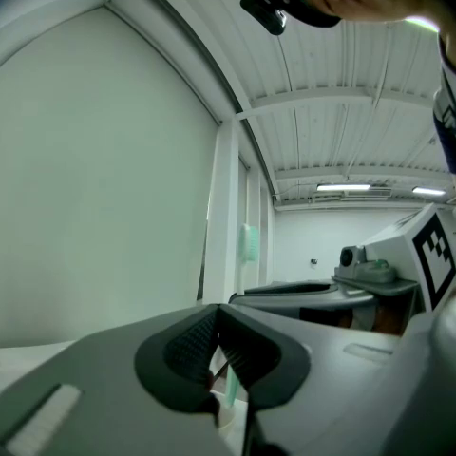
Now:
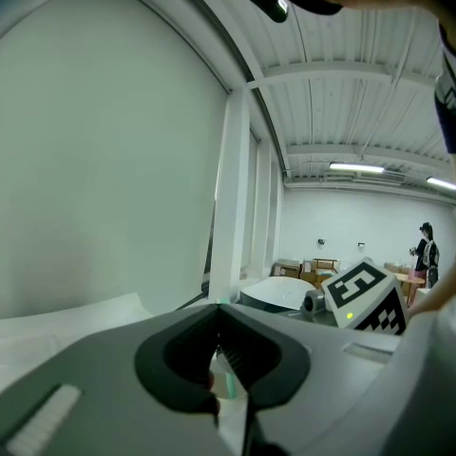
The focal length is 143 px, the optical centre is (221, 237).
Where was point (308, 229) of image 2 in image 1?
[300, 250]
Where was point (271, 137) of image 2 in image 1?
[259, 164]
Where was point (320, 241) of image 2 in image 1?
[313, 261]
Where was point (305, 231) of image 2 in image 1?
[297, 252]
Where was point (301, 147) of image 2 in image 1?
[289, 172]
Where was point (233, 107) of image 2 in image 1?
[223, 138]
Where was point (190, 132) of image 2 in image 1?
[181, 165]
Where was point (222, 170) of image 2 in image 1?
[213, 200]
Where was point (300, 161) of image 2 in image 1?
[289, 185]
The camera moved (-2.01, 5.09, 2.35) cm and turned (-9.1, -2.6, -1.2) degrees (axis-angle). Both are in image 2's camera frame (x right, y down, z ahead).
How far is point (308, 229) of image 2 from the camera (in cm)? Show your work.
Match in image 1: (300, 250)
Lens distortion: too large to triangulate
Estimated depth: about 363.3 cm
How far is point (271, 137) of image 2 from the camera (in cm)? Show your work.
Match in image 1: (259, 164)
Lens distortion: too large to triangulate
Estimated depth: about 208.2 cm
